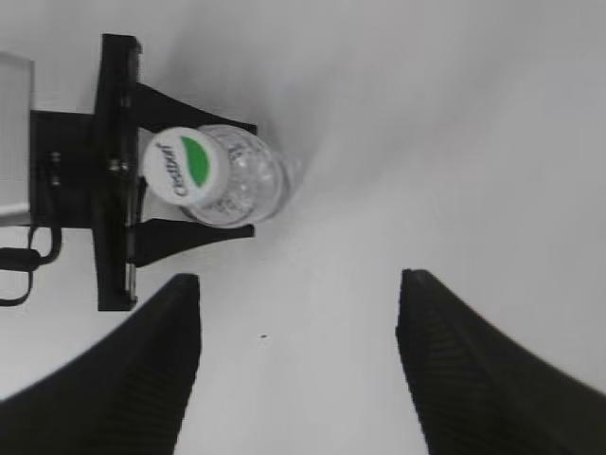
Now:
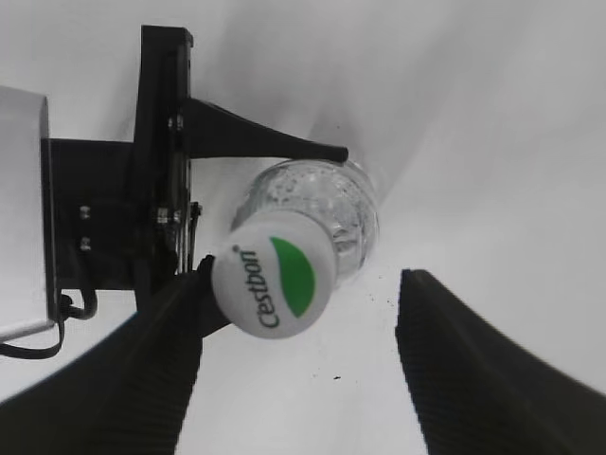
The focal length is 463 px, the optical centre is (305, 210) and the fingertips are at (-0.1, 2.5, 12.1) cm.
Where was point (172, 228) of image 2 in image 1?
[122, 180]
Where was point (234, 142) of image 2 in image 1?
[171, 118]
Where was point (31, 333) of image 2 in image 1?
[17, 218]
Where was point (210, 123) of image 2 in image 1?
[152, 103]
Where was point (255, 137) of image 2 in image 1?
[183, 113]
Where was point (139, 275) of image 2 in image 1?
[95, 211]
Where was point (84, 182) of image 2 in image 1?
[55, 137]
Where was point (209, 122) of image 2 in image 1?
[152, 102]
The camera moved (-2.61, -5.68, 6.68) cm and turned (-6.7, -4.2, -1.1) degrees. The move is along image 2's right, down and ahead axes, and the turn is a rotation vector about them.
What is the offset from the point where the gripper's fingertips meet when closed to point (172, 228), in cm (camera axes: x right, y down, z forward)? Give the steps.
In image 1: (122, 180)
Lens distortion: small
Without the rotation = (122, 180) rotated by (6.7, 4.2, 1.1) degrees = (159, 123)
Parallax in y = 123 − 228 = -105 px
Pixels from centre = 123 − 210 = -87 px
Depth = (focal length × move down − pixels from centre × move ahead) / parallax = (463 × (-5.68) − (-87) × 6.68) / (-105) = (-2629.84 − (-581.16)) / (-105) = -2048.68 / (-105) = 19.5 cm
Right of the camera = (x − centre x) × depth / focal length = (172 − 305) × 19.5 / 463 = -5.6 cm
Down from the camera = (y − centre y) × depth / focal length = (228 − 210) × 19.5 / 463 = 0.8 cm
Offset = (right, down, depth) − fingertips = (-5.6, 0.8, 19.5) − (-0.1, 2.5, 12.1) = (-5.5, -1.7, 7.4) cm
Is that point where the fingertips would close? no
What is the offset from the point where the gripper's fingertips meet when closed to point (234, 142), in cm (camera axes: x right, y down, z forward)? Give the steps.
In image 1: (171, 118)
Lens distortion: small
Without the rotation = (171, 118) rotated by (6.7, 4.2, 1.1) degrees = (206, 60)
Parallax in y = 60 − 142 = -82 px
Pixels from centre = 60 − 210 = -150 px
Depth = (focal length × move down − pixels from centre × move ahead) / parallax = (463 × (-5.68) − (-150) × 6.68) / (-82) = (-2629.84 − (-1002)) / (-82) = -1627.84 / (-82) = 19.9 cm
Right of the camera = (x − centre x) × depth / focal length = (234 − 305) × 19.9 / 463 = -3.1 cm
Down from the camera = (y − centre y) × depth / focal length = (142 − 210) × 19.9 / 463 = -2.9 cm
Offset = (right, down, depth) − fingertips = (-3.1, -2.9, 19.9) − (-0.1, 2.5, 12.1) = (-3.0, -5.4, 7.8) cm
Is that point where the fingertips would close? no
